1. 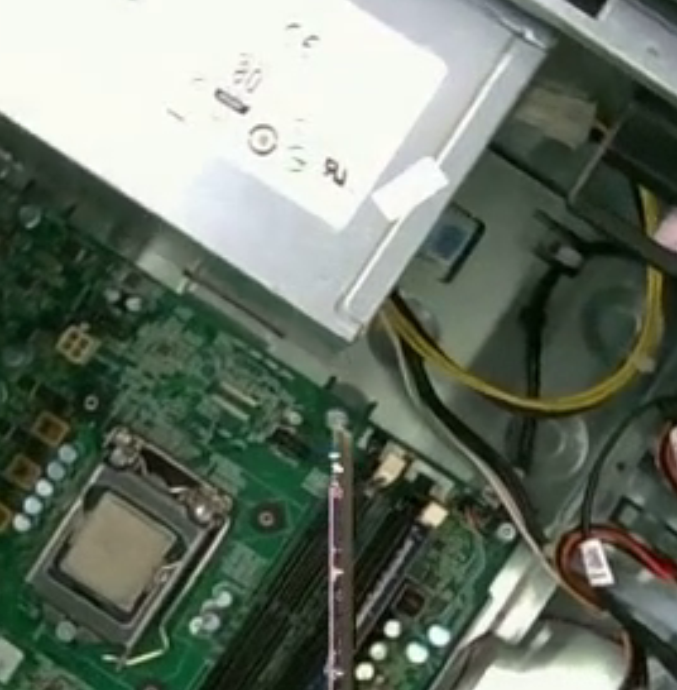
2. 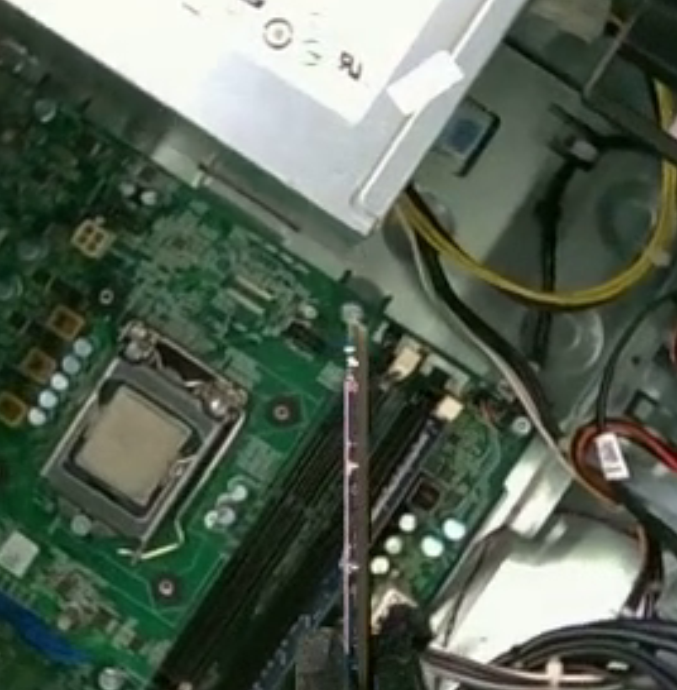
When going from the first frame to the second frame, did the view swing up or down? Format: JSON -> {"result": "down"}
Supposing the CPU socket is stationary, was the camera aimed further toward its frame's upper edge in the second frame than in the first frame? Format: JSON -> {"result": "no"}
